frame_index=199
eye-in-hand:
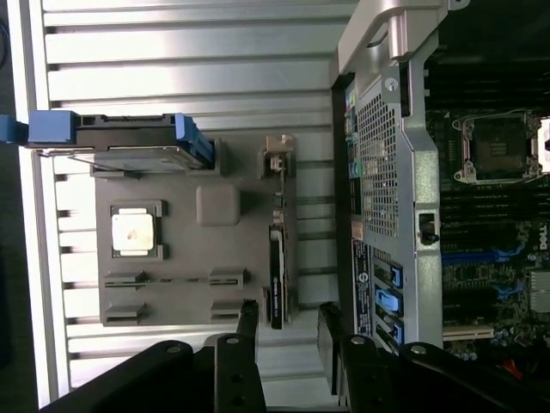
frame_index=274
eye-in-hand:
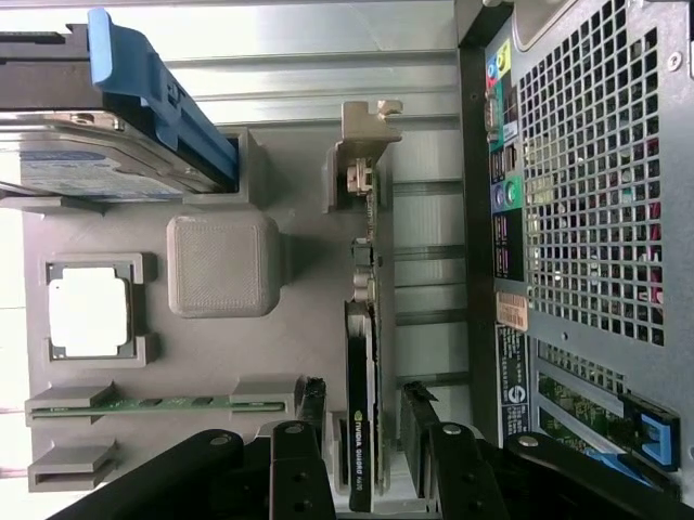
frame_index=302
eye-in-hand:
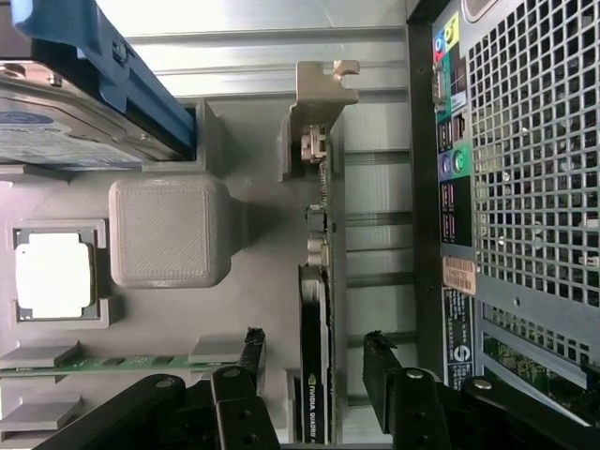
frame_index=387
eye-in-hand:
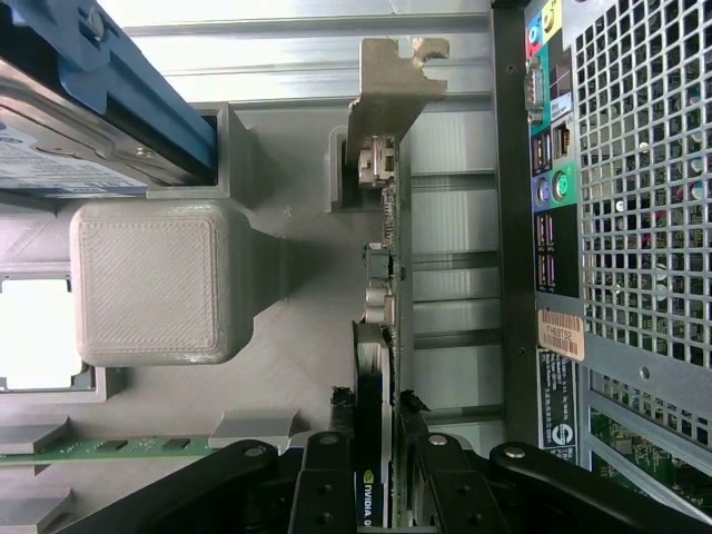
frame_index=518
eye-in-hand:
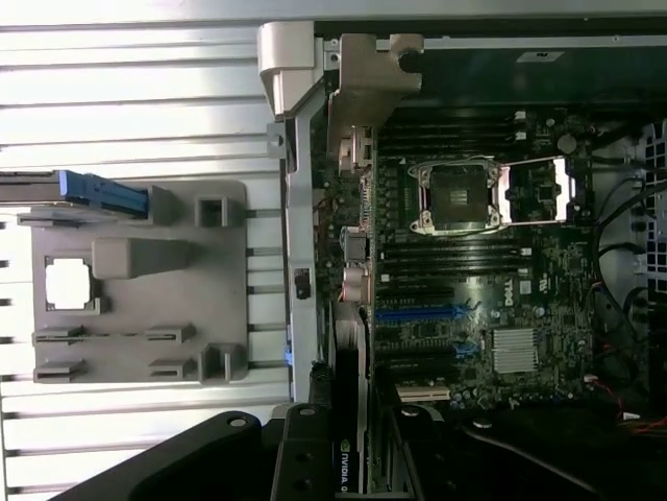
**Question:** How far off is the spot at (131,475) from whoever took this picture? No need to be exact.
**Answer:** approx. 8 cm

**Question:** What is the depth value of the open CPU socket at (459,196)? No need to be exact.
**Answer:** approx. 42 cm

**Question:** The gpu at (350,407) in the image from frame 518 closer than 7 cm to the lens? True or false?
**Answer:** false

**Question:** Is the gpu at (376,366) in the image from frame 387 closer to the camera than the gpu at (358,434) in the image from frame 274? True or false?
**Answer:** true

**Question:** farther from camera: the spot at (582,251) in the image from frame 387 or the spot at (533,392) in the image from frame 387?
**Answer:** the spot at (533,392) in the image from frame 387

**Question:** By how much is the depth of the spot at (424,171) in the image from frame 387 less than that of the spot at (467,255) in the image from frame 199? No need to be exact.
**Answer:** 14 cm

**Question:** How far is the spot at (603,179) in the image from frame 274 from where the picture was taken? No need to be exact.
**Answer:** approx. 15 cm

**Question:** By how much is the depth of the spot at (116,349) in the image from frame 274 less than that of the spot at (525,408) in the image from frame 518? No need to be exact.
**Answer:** 17 cm

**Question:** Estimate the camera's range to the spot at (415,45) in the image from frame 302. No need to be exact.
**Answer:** approx. 22 cm

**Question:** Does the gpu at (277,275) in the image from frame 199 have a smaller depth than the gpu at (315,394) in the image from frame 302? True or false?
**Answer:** false

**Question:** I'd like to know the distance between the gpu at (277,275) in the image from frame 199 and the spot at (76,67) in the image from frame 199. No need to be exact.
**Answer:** approx. 32 cm

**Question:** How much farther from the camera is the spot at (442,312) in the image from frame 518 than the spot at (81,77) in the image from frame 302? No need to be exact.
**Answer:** 33 cm

